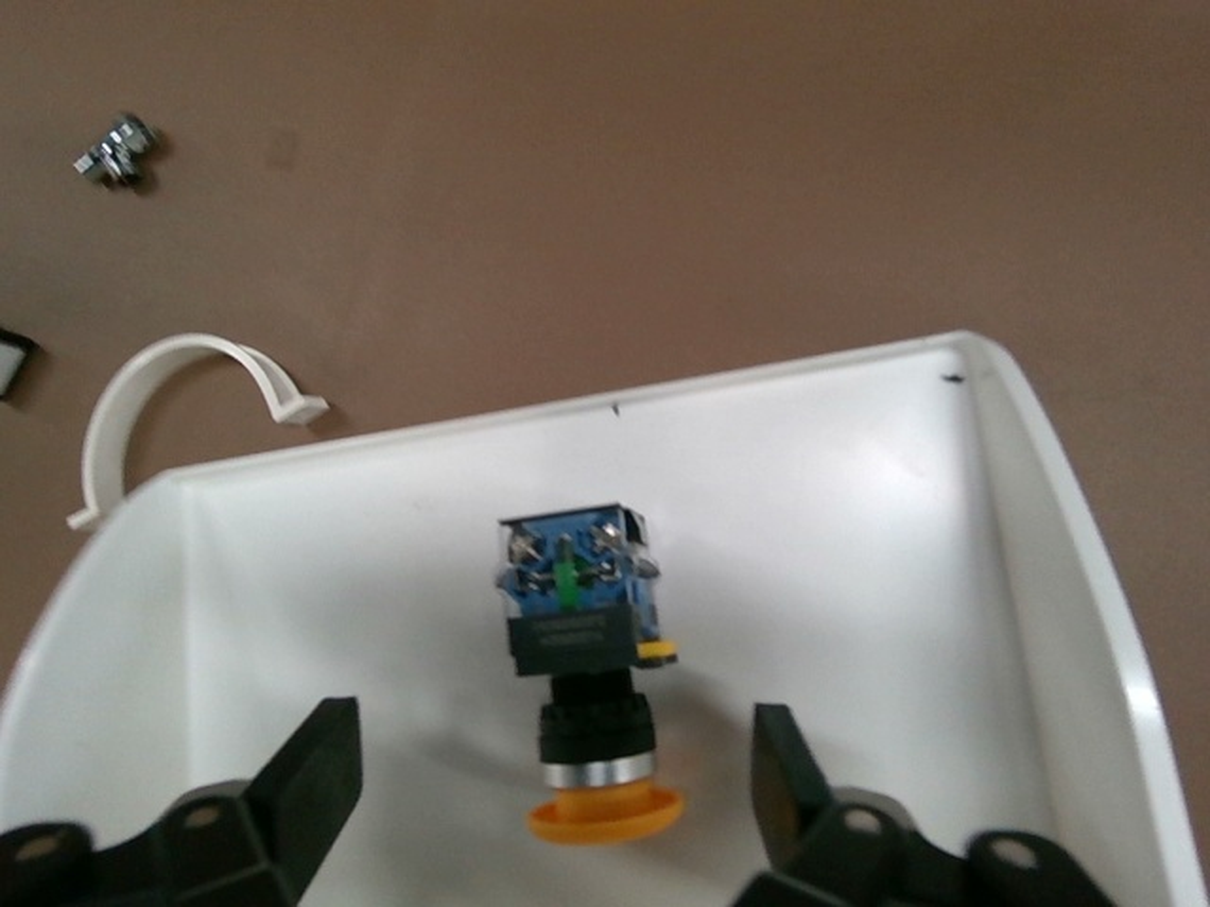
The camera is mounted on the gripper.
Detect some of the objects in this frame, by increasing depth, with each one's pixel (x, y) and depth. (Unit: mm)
- white plastic bin: [897, 547]; 193 mm
- white plastic clip ring: [121, 401]; 500 mm
- silver metal connector: [112, 161]; 522 mm
- black and white object: [16, 348]; 531 mm

